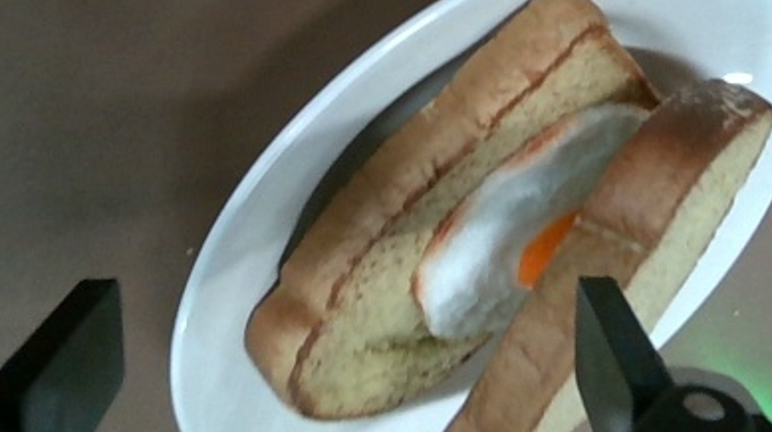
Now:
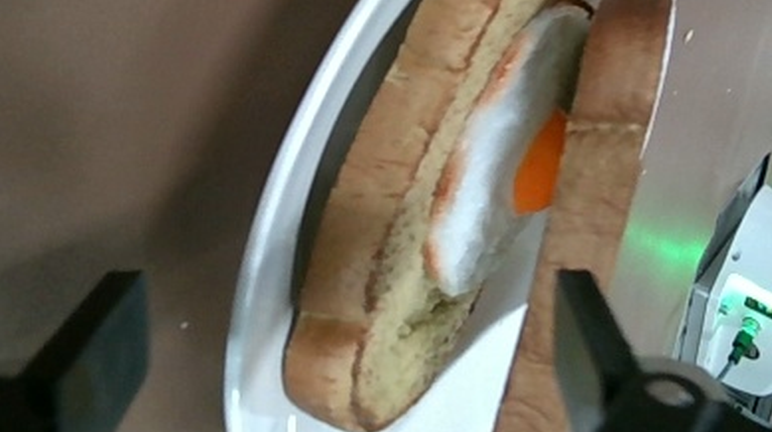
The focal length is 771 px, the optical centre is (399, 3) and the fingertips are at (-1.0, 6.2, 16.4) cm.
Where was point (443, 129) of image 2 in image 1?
[456, 175]
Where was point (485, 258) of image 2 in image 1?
[477, 313]
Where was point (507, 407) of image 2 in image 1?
out of view
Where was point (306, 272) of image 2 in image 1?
[294, 250]
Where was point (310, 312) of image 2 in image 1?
[287, 286]
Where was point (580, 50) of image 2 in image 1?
[616, 153]
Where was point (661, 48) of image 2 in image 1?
[699, 183]
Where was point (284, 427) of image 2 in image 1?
[233, 376]
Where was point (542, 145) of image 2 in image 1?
[557, 229]
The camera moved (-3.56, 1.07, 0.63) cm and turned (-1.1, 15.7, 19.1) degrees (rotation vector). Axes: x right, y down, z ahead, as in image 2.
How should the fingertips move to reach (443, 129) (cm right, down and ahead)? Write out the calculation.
Match in image 1: (456, 175)
Lens distortion: small
With the camera's turn undone = (456, 175) rotated by (1.1, -15.7, -19.1) degrees = (298, 168)
Parallax in x = 298 - 443 = -145 px
Pixels from centre = 298 - 399 = -101 px
Depth = (focal length * move right - pixels from centre * move ahead) / parallax = (771 * (-3.56) - (-101) * 0.63) / (-145) = (-2744.76 - (-63.63)) / (-145) = -2681.13 / (-145) = 18.5 cm
Right of the camera = (x - centre x) * depth / focal length = (443 - 399) * 18.5 / 771 = 1.1 cm
Down from the camera = (y - centre y) * depth / focal length = (129 - 3) * 18.5 / 771 = 3.0 cm
Offset = (right, down, depth) - fingertips = (1.1, 3.0, 18.5) - (-1.0, 6.2, 16.4) = (2.1, -3.2, 2.1) cm
Between the fingers? no
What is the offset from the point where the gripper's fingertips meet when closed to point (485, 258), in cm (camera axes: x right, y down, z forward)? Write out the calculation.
Match in image 1: (477, 313)
Lens distortion: small
With the camera's turn undone = (477, 313) rotated by (1.1, -15.7, -19.1) degrees = (363, 287)
Parallax in x = 363 - 485 = -122 px
Pixels from centre = 363 - 399 = -36 px
Depth = (focal length * move right - pixels from centre * move ahead) / parallax = (771 * (-3.56) - (-36) * 0.63) / (-122) = (-2744.76 - (-22.68)) / (-122) = -2722.08 / (-122) = 22.3 cm
Right of the camera = (x - centre x) * depth / focal length = (485 - 399) * 22.3 / 771 = 2.5 cm
Down from the camera = (y - centre y) * depth / focal length = (258 - 3) * 22.3 / 771 = 7.4 cm
Offset = (right, down, depth) - fingertips = (2.5, 7.4, 22.3) - (-1.0, 6.2, 16.4) = (3.5, 1.2, 5.9) cm
Between the fingers? no
